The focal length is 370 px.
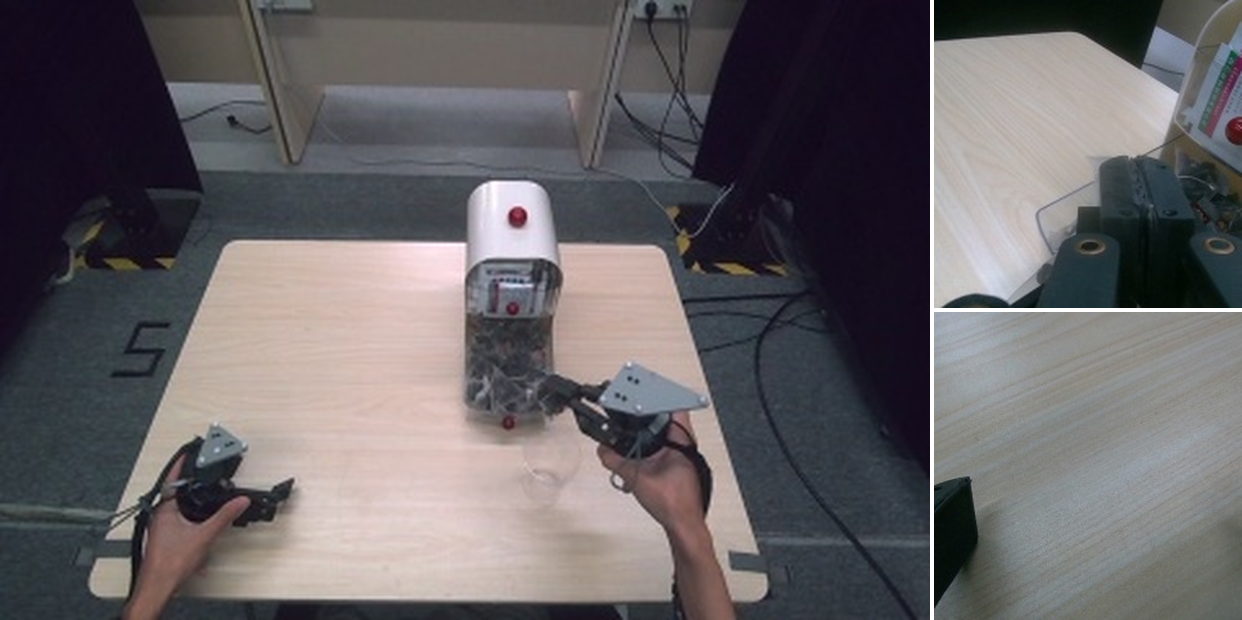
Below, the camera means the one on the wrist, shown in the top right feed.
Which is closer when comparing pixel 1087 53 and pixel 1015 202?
pixel 1015 202

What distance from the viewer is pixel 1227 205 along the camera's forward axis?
0.921 ft

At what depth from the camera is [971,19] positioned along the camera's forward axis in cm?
100.3

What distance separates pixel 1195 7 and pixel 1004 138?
5.341 ft

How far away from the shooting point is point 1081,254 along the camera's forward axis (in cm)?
6.9

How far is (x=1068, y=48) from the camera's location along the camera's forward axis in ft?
2.136

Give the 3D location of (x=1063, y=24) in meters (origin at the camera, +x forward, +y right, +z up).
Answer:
(1.220, -0.079, 0.426)

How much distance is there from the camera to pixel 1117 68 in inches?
24.28

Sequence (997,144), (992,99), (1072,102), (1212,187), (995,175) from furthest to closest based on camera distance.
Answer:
(1072,102), (992,99), (997,144), (995,175), (1212,187)

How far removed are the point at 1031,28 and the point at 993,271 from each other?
0.993 metres

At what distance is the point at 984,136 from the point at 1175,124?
0.217 meters

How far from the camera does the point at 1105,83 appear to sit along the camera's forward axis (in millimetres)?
562

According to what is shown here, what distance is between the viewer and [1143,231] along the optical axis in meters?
0.082

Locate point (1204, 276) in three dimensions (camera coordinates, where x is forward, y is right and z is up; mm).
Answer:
(65, 21, -22)

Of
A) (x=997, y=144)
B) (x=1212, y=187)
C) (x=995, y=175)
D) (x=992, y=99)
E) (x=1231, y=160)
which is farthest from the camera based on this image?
(x=992, y=99)

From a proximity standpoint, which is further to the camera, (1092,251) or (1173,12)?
(1173,12)

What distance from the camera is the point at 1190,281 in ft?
0.238

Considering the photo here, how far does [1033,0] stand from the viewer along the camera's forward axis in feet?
3.591

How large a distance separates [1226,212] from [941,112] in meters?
0.324

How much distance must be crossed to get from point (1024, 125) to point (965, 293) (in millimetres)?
219

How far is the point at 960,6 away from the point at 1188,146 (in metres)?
0.876

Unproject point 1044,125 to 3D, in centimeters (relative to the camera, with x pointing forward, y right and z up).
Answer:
(44.0, -5.1, 3.3)

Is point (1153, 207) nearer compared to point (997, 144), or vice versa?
point (1153, 207)
